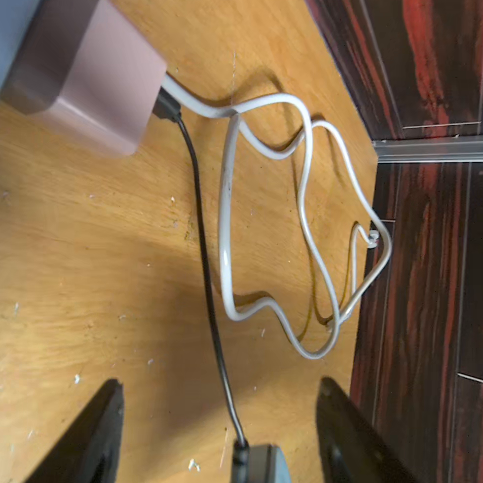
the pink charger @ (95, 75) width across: 4.7 centimeters.
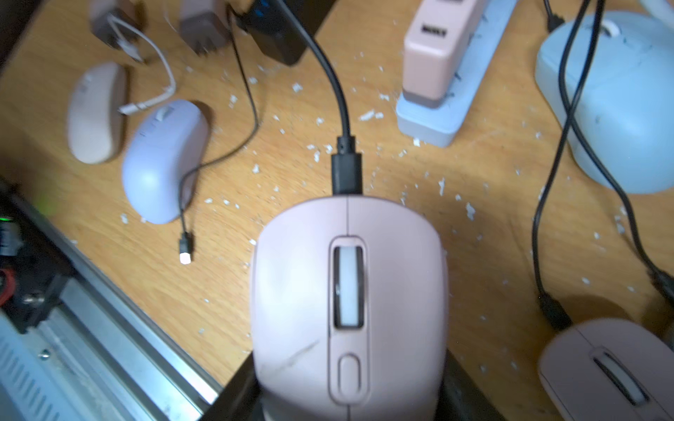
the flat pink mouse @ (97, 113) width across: 5.4 centimeters.
